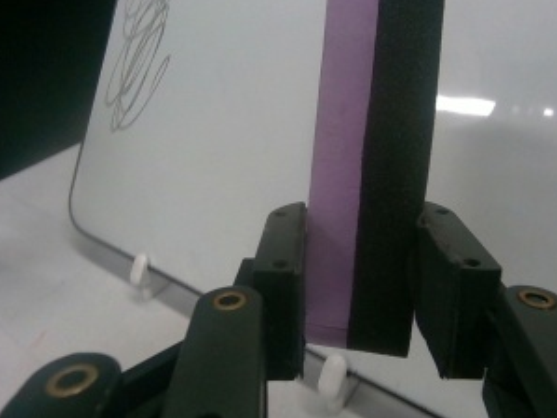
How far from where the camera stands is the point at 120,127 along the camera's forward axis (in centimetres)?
34.3

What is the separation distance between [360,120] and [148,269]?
0.253 meters

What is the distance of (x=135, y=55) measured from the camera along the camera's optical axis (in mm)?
341

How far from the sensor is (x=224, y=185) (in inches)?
10.69

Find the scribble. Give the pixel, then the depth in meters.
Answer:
(138, 53), 0.338 meters

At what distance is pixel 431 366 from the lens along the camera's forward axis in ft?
0.604

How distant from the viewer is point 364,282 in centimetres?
9.4

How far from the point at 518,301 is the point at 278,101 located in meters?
0.208

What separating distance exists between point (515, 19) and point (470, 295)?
0.548 feet

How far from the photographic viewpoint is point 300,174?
23.7 cm

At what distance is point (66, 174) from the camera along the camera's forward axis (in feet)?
1.679

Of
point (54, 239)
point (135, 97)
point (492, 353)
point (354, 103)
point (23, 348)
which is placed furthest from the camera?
point (54, 239)

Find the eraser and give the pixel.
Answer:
(375, 167)

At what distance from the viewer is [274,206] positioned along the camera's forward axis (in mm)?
246

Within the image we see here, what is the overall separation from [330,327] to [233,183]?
182 millimetres

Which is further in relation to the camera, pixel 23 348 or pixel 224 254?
pixel 23 348

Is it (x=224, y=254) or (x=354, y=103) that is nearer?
(x=354, y=103)

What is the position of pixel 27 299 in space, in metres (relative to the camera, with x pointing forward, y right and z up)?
(0.343, -0.199, -0.072)

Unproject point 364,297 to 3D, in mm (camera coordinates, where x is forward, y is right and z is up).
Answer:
(94, 20, -21)
